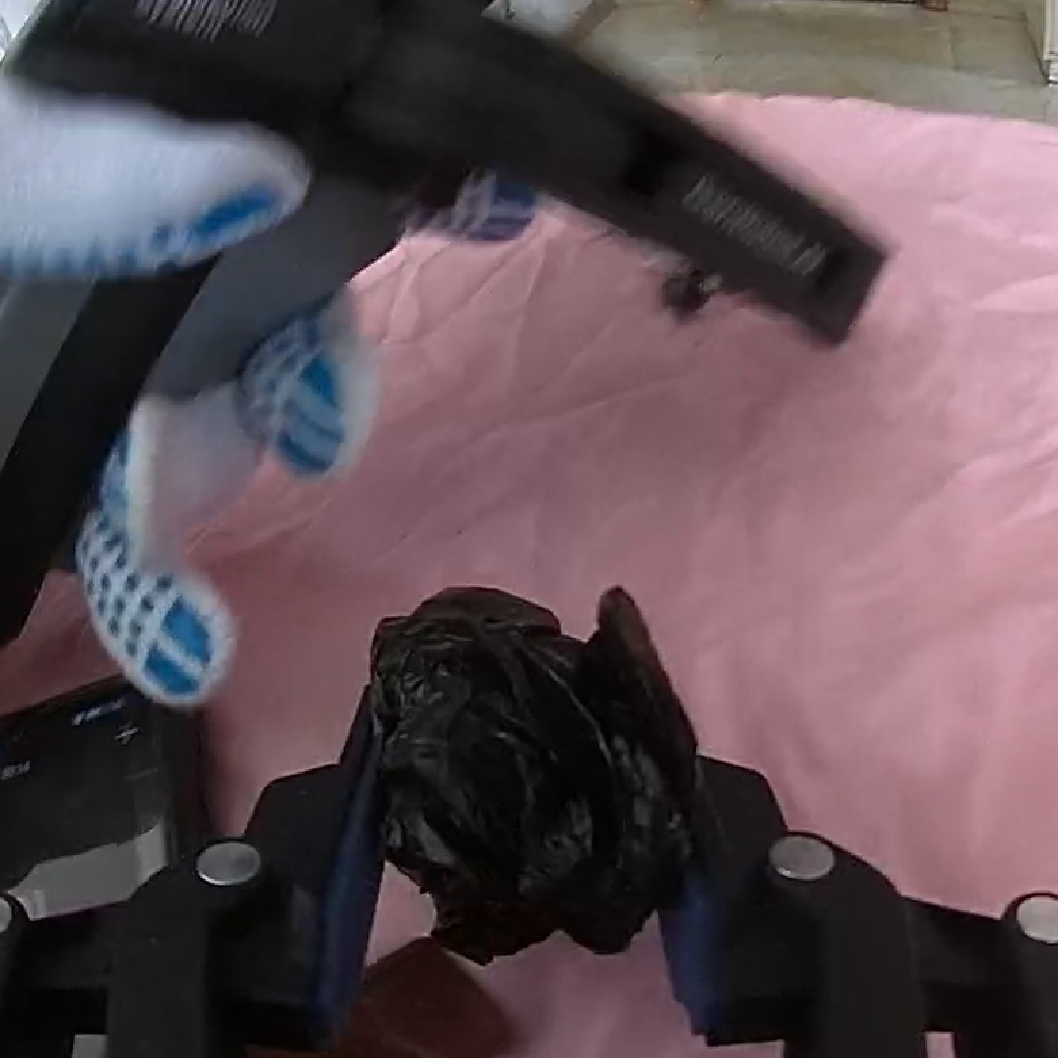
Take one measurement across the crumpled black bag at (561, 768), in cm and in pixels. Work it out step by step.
Physical size ≈ 3.9 cm
Opposite edges: (377, 782), (699, 758)
Size in the image = √((699 − 377)² + (782 − 758)²) = 323 px
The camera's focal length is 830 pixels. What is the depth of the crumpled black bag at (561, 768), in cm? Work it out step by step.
Depth = focal length × physical size ÷ size in the image = 830 × 3.9 ÷ 323 = 10.0 cm
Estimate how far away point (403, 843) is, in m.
0.10
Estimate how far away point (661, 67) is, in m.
2.14
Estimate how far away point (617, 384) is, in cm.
19.9
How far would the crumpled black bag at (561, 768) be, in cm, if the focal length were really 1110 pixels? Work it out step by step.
Depth = focal length × physical size ÷ size in the image = 1110 × 3.9 ÷ 323 = 13.4 cm
